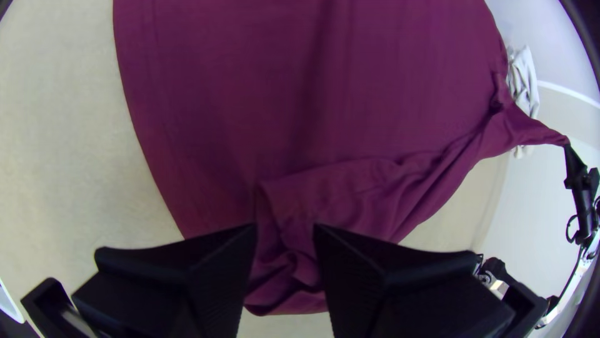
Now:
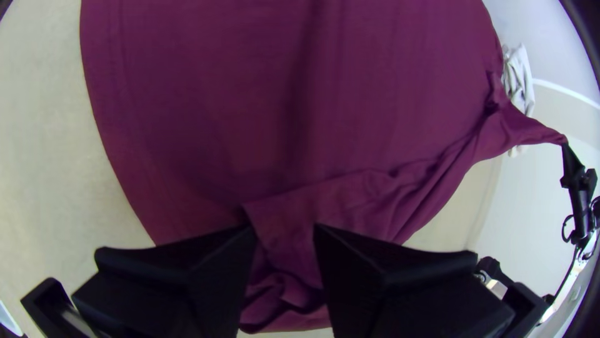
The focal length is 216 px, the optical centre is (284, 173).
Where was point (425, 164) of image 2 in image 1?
[430, 156]
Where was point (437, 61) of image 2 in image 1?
[441, 59]
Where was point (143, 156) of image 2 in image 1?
[171, 134]
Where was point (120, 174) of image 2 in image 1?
[146, 150]
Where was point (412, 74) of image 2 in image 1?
[417, 70]
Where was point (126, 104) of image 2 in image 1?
[157, 86]
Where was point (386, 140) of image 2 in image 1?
[393, 130]
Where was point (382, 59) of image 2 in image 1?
[388, 56]
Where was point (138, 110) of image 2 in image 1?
[168, 91]
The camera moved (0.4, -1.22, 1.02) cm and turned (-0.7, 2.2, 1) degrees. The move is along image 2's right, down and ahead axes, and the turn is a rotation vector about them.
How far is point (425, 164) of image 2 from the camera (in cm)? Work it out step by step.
Match in image 1: (430, 156)
Lens distortion: too large to triangulate
Estimated depth ≈ 16.4 cm
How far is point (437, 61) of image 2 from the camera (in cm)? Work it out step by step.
Match in image 1: (441, 59)
Lens distortion: too large to triangulate
Estimated depth ≈ 14.5 cm
